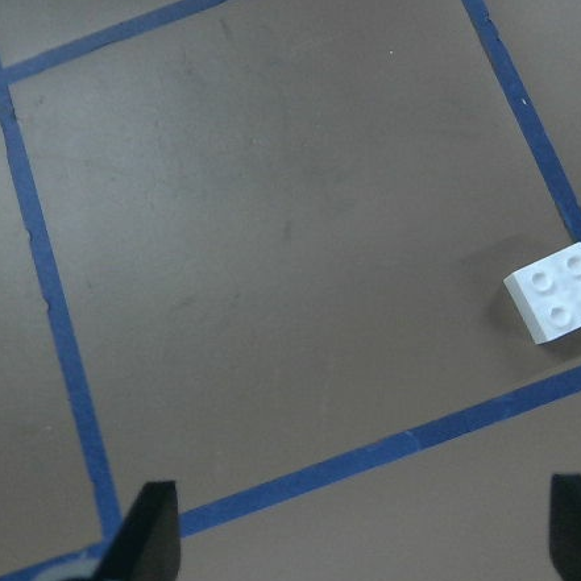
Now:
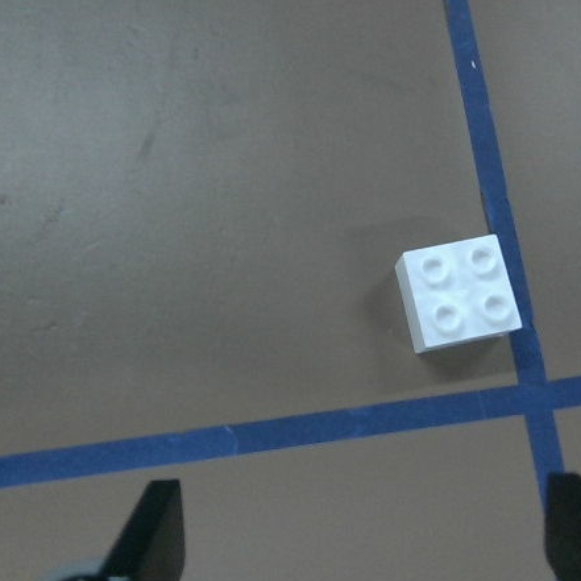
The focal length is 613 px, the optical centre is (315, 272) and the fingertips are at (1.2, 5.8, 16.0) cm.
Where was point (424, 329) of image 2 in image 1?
[544, 328]
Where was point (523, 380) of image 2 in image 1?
out of view
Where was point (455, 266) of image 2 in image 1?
[556, 274]
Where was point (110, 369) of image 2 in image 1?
[308, 407]
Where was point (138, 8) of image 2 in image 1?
[249, 121]
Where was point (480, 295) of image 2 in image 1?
[580, 292]
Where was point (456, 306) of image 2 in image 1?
[564, 304]
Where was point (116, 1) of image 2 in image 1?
[231, 120]
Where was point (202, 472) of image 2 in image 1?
[398, 469]
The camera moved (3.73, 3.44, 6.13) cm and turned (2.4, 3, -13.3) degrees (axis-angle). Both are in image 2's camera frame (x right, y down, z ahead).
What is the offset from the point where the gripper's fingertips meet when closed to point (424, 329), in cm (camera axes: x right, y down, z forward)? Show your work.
In image 1: (544, 328)
Lens distortion: small
With the camera's turn undone = (544, 328) rotated by (-2.4, -3, 13.3) degrees = (488, 400)
Parallax in y = 400 − 329 = 71 px
Pixels from centre = 400 − 272 = 128 px
Depth = (focal length × move down − pixels from centre × move ahead) ÷ parallax = (613 × 3.44 − 128 × 6.13) ÷ 71 = (2108.72 − 784.64) ÷ 71 = 1324.08 ÷ 71 = 18.6 cm
Right of the camera = (x − centre x) × depth ÷ focal length = (424 − 315) × 18.6 ÷ 613 = 3.3 cm
Down from the camera = (y − centre y) × depth ÷ focal length = (329 − 272) × 18.6 ÷ 613 = 1.7 cm
Offset = (right, down, depth) − fingertips = (3.3, 1.7, 18.6) − (1.2, 5.8, 16.0) = (2.1, -4.1, 2.6) cm
Between the fingers? no
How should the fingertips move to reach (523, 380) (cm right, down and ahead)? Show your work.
In image 1: out of view, so can't triangulate
Depth by eye ≈ 20.8 cm
Right of the camera = (x − centre x) × depth ÷ focal length = (523 − 315) × 20.8 ÷ 613 = 7.1 cm
Down from the camera = (y − centre y) × depth ÷ focal length = (380 − 272) × 20.8 ÷ 613 = 3.7 cm
Offset = (right, down, depth) − fingertips = (7.1, 3.7, 20.8) − (1.2, 5.8, 16.0) = (5.9, -2.1, 4.8) cm
Between the fingers? no
